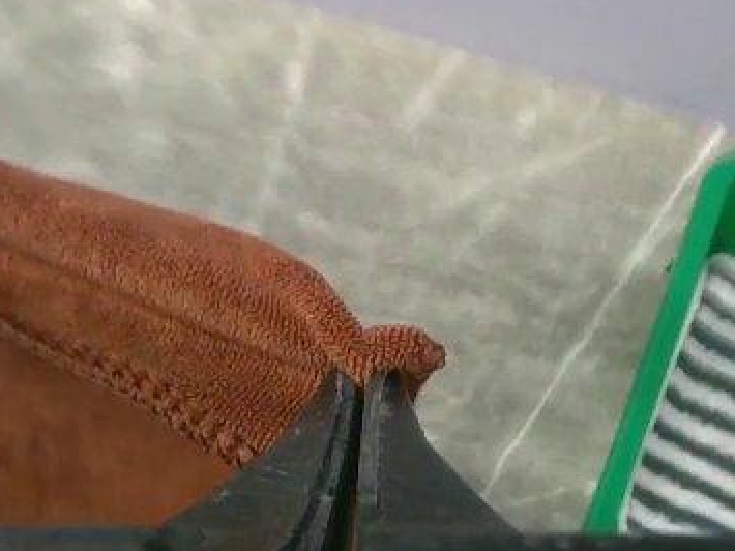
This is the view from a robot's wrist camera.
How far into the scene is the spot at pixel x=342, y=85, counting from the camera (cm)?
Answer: Maybe 47cm.
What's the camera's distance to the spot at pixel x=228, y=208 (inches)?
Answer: It's about 17in away.
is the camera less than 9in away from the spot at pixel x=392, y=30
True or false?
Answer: false
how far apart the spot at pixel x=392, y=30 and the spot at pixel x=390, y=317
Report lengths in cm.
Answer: Roughly 17cm.
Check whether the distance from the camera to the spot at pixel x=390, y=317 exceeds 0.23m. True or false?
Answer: true
